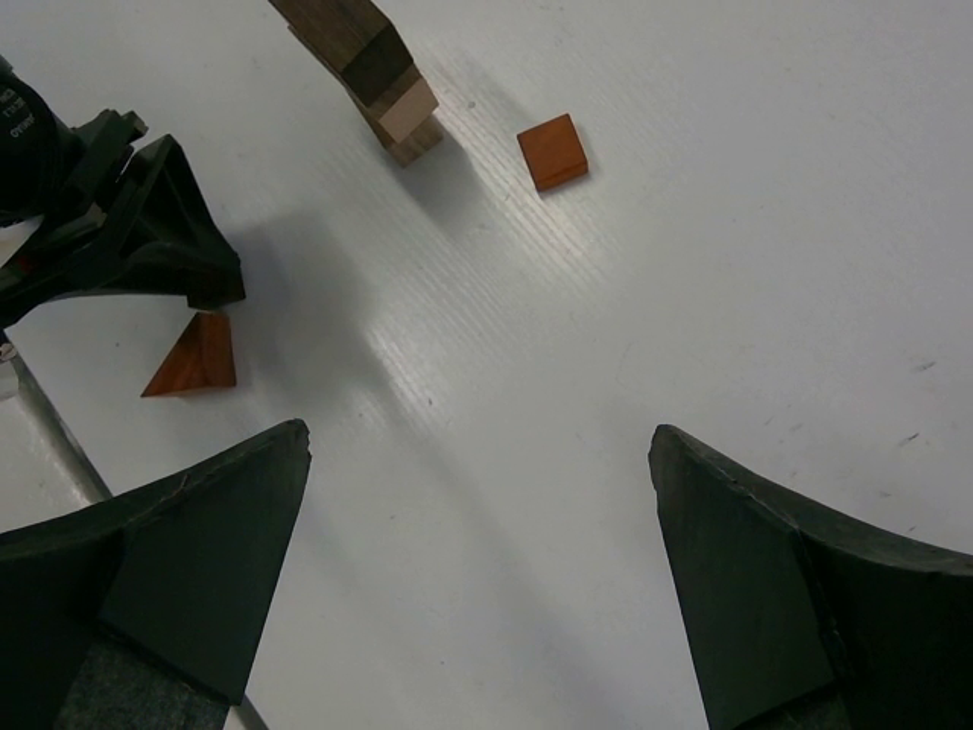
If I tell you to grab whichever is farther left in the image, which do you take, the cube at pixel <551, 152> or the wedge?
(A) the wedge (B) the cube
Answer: A
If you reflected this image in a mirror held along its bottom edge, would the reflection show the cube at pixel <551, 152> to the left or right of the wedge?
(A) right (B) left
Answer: A
